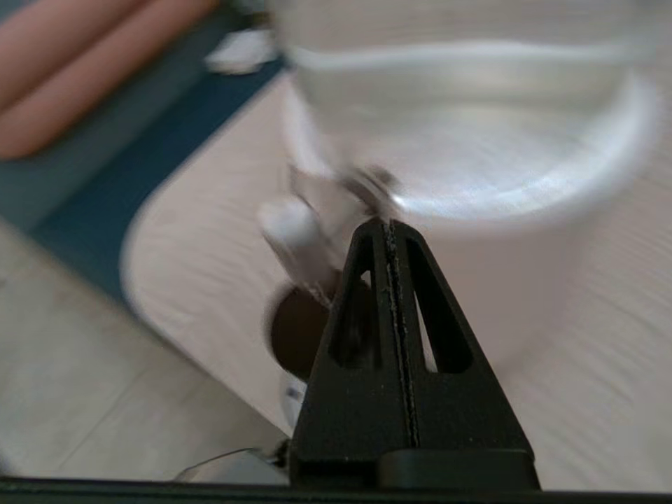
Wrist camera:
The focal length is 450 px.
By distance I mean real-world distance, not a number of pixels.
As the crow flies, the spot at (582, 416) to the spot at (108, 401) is 49.5 inches.
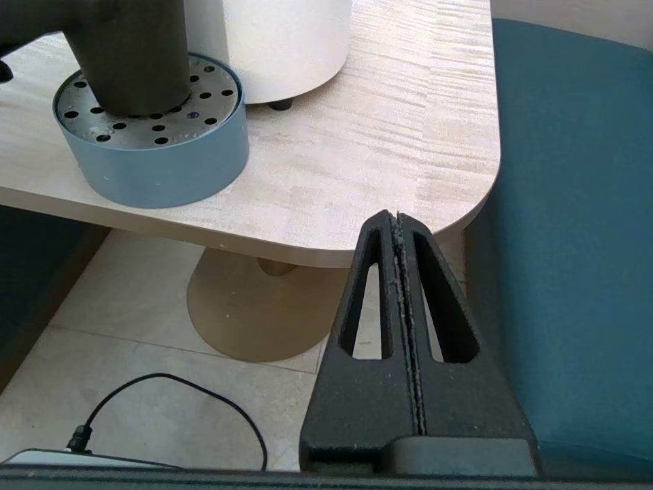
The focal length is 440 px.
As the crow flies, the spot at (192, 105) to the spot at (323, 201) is 4.4 inches.
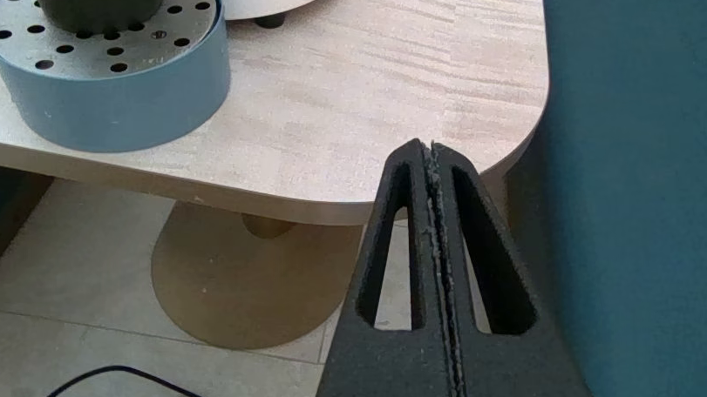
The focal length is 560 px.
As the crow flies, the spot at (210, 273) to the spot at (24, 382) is 13.2 inches.
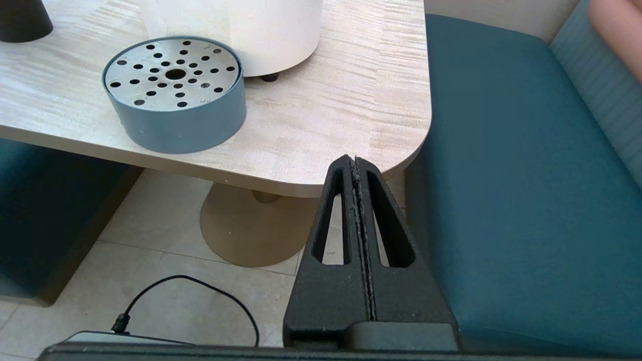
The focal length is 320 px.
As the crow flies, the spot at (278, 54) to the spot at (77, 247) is 35.1 inches.
